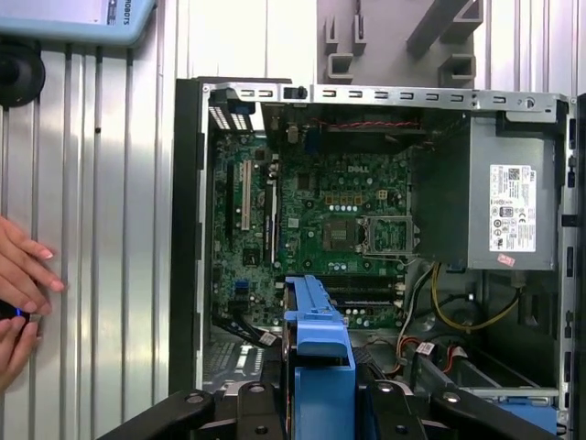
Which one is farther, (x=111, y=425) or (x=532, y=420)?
(x=111, y=425)

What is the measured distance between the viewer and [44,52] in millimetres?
474

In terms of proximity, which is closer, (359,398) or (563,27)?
(359,398)

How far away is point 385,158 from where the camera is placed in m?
0.465

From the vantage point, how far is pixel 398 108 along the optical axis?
1.017 feet

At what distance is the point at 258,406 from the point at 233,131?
0.390 meters

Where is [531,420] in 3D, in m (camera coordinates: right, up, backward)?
(0.211, -0.171, -0.315)

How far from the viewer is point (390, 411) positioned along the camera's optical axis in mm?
101

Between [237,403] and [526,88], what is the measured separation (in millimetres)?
556

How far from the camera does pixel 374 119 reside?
1.046ft

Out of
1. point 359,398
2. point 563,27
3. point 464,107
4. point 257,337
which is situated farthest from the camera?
point 563,27

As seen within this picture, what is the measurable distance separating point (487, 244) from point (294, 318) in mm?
241

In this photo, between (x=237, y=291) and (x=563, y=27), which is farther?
(x=563, y=27)

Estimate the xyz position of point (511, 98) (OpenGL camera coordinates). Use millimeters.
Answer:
(190, 110, -311)

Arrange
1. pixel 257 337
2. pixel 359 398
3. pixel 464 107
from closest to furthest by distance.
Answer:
pixel 359 398, pixel 464 107, pixel 257 337

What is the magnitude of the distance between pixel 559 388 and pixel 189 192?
362mm

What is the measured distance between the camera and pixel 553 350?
1.062ft

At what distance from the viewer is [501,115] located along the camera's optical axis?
1.041 ft

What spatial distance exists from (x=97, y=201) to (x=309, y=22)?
36.7cm

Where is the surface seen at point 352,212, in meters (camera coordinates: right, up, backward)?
(0.077, 0.017, -0.463)

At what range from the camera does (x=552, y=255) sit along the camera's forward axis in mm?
322

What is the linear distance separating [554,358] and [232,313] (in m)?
0.319

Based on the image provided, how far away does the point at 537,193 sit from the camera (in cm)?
32.4
